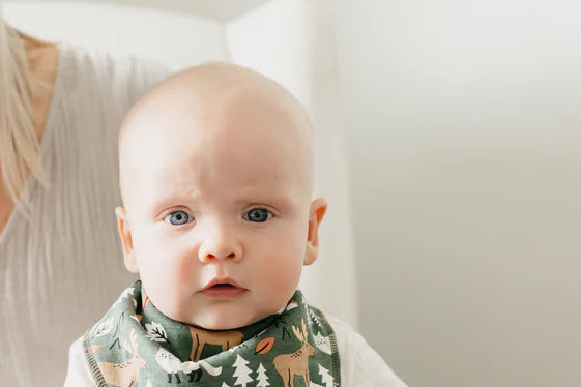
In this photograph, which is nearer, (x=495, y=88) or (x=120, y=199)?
(x=120, y=199)

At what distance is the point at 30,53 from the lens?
126 cm

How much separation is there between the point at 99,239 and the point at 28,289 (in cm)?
9

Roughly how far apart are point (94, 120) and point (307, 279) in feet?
1.00

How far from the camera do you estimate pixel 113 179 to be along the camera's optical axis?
118cm

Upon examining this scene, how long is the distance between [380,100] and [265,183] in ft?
2.91

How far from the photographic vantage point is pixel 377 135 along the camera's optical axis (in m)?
1.75

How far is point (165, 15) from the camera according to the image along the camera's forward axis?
5.13 ft

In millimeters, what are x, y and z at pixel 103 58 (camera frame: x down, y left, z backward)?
(-151, 209, -1241)

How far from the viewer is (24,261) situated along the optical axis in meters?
1.12

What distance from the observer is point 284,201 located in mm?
879

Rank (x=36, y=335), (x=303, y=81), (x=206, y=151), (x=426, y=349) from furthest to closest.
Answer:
(x=426, y=349) → (x=303, y=81) → (x=36, y=335) → (x=206, y=151)

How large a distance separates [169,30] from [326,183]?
36cm

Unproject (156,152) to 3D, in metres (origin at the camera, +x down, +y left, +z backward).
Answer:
(-0.03, 0.11, -0.88)

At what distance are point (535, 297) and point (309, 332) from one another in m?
0.74

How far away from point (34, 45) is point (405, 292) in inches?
29.2

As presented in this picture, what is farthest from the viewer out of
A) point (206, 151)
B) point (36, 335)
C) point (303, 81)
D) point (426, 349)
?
point (426, 349)

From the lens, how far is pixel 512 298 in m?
1.62

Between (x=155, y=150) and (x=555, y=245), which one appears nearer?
(x=155, y=150)

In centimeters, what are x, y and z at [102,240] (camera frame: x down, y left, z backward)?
(5, 20, -116)

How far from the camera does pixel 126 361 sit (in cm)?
90

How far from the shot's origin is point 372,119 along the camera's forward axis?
1748mm

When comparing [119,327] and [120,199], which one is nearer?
[119,327]
